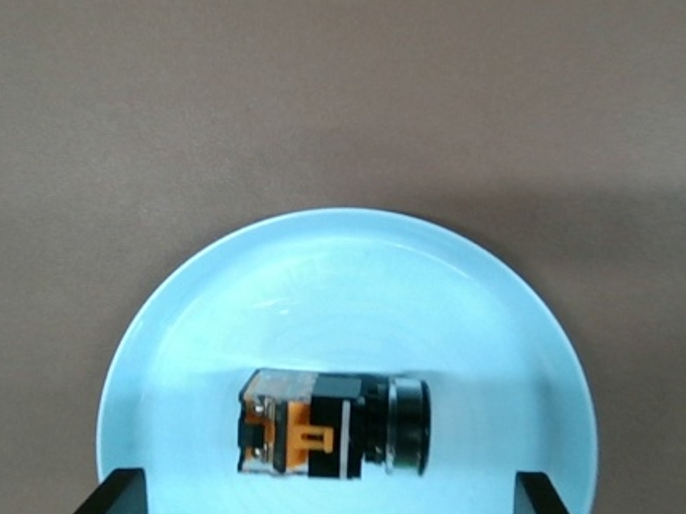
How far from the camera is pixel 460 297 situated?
0.756 ft

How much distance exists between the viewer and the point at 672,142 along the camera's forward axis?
9.09 inches

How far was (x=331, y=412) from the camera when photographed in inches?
8.32

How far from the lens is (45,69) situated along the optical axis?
244mm

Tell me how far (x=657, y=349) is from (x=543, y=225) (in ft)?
0.219

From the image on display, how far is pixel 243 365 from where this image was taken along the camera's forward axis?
0.242 m

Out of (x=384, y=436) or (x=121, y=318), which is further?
(x=121, y=318)

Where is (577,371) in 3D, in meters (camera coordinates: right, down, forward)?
(0.086, 0.042, 0.222)

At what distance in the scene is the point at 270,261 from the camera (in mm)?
234

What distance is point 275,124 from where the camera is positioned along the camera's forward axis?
0.788 feet

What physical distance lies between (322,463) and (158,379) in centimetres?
7.4

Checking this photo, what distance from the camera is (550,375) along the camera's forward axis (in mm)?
228

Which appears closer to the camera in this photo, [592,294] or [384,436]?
[384,436]

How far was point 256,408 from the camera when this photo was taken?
214 millimetres

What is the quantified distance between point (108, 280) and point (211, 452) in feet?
0.260

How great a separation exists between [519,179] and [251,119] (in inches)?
4.13

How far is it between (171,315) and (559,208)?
15.3 centimetres

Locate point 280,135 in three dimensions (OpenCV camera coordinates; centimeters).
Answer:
(-2.4, -4.6, 24.0)

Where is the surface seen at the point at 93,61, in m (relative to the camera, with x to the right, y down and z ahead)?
(-0.095, -0.075, 0.243)

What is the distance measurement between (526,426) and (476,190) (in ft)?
0.304
